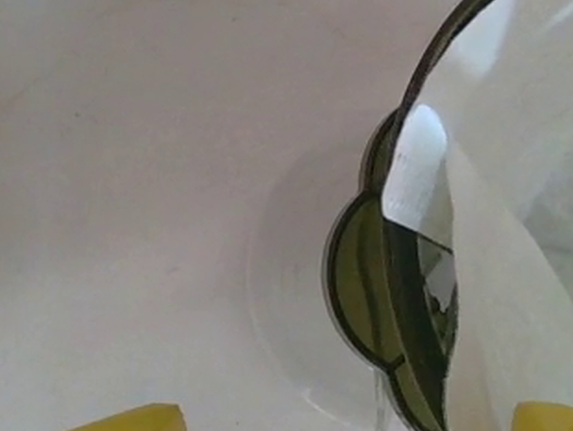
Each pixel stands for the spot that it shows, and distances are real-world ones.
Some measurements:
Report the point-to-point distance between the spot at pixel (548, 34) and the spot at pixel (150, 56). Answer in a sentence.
The distance from the spot at pixel (548, 34) to the spot at pixel (150, 56) is 20.4cm.
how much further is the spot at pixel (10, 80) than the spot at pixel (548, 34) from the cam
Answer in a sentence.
The depth offset of the spot at pixel (10, 80) relative to the spot at pixel (548, 34) is 16.9cm.
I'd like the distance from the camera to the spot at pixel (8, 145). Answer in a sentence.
The distance from the camera to the spot at pixel (8, 145) is 27.9cm.
